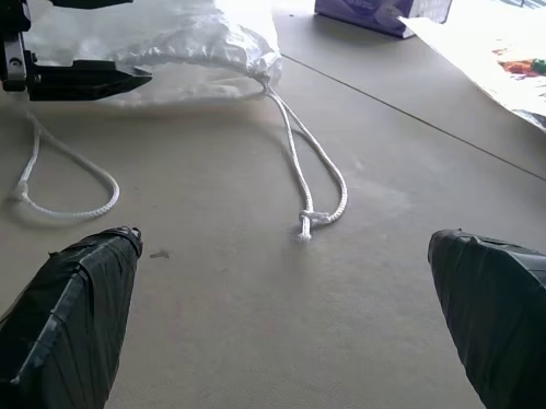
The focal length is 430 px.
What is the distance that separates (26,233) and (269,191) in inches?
4.69

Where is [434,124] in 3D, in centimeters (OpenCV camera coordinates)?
(11.2, -5.6, 30.8)

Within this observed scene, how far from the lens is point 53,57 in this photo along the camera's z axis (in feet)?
0.885

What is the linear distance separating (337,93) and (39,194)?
0.224 metres

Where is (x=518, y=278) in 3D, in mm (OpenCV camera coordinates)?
(40, 12, 73)

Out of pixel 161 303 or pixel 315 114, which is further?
pixel 315 114

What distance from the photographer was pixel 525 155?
0.284 metres

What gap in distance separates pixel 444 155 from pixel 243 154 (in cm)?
12.5

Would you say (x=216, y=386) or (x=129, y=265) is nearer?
(x=129, y=265)

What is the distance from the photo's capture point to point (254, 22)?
30.4 cm

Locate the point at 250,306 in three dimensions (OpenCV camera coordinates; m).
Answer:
(-0.009, 0.040, 0.170)

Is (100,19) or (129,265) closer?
(129,265)

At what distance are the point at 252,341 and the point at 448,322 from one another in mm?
81

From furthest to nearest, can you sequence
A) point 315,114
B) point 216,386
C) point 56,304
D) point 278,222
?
point 315,114 → point 278,222 → point 216,386 → point 56,304

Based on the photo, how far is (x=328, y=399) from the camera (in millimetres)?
143

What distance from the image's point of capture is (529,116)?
0.288m

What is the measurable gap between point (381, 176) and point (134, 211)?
0.137m

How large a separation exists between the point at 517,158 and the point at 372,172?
100mm

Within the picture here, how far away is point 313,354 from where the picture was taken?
0.156 metres

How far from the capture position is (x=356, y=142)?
278 mm

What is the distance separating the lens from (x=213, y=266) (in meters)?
0.185

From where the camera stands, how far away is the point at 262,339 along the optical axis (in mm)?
159

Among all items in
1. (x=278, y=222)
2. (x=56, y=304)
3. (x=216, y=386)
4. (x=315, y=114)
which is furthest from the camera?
(x=315, y=114)
